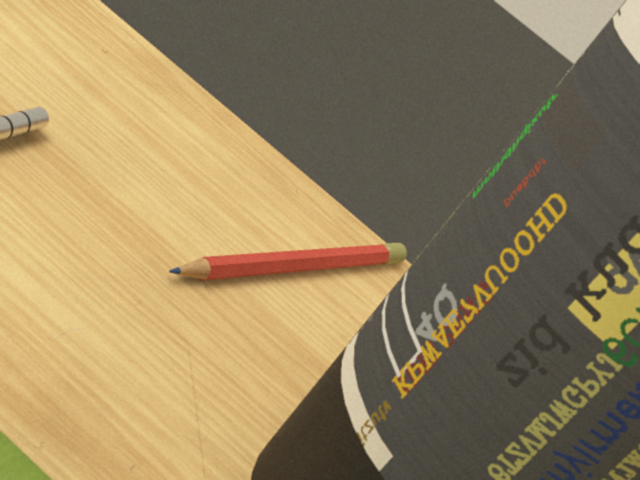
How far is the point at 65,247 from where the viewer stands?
0.28 m

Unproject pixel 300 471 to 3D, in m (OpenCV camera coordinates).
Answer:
(-0.004, 0.050, 0.236)

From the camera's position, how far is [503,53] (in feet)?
13.57

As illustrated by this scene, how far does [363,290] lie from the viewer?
352 millimetres

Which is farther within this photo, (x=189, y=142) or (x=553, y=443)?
(x=189, y=142)

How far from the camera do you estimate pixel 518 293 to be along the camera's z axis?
0.646 feet

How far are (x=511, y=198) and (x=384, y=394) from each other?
48 mm

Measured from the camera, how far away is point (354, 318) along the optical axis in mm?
336

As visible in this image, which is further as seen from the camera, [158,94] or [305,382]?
[158,94]

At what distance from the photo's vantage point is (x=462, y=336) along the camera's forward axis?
0.20m

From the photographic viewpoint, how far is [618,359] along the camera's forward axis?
18.9 cm

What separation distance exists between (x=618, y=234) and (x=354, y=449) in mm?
73

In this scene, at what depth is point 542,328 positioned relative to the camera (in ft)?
0.64

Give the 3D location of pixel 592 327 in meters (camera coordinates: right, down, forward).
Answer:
(0.047, 0.015, 0.189)

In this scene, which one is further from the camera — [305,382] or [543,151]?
[305,382]

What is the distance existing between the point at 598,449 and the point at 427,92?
317.7 centimetres

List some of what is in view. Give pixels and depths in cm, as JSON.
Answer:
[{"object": "pencil", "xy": [290, 261], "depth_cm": 32.8}]
